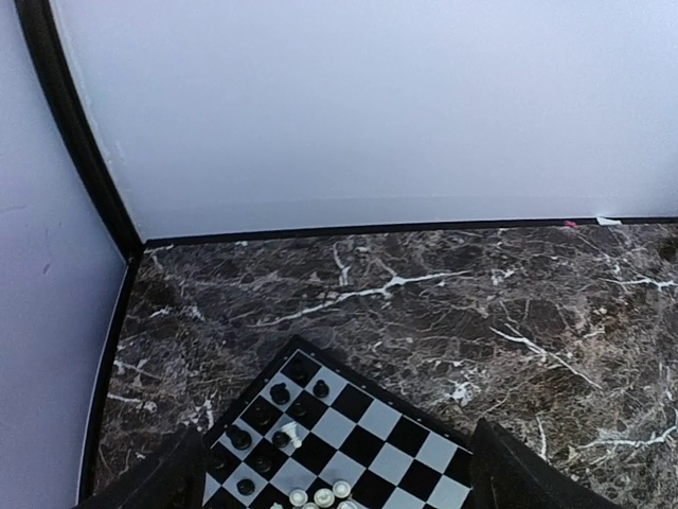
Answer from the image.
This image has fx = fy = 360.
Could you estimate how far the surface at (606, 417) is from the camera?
12.4in
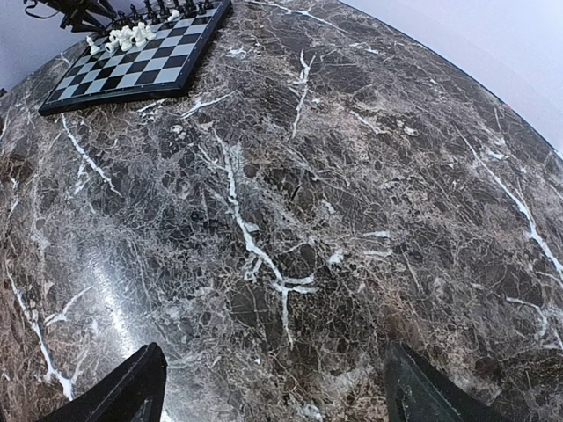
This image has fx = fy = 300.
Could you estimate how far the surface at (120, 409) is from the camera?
2.5in
